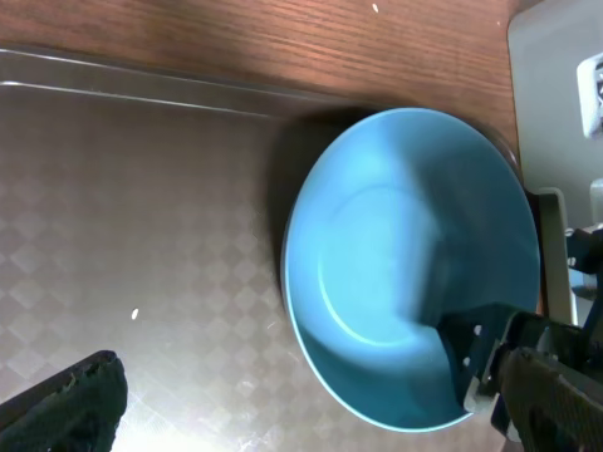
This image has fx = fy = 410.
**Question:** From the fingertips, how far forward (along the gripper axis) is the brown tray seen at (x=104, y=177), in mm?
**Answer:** About 146 millimeters.

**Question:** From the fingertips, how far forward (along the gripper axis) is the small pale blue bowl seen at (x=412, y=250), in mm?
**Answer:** About 201 millimeters.

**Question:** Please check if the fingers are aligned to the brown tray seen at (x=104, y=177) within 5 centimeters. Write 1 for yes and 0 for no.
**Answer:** 0

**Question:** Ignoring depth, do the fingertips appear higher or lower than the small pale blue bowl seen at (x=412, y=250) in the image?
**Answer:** Lower.

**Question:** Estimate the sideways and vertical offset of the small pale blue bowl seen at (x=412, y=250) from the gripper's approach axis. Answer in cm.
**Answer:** Right: 7.7 centimeters / down: 8.1 centimeters.

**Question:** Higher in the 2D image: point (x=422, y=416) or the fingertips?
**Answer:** The fingertips.

